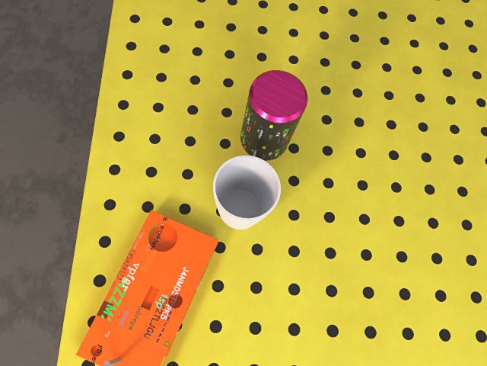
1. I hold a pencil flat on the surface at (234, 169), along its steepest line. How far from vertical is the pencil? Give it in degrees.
6
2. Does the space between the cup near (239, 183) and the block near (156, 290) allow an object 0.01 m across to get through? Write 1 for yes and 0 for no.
1
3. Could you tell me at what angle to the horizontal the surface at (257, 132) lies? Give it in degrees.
90
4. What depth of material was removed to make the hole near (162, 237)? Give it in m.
0.01
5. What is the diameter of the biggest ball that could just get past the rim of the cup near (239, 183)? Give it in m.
0.07
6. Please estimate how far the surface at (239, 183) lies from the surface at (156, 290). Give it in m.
0.16
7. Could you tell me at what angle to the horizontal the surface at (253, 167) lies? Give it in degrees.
84
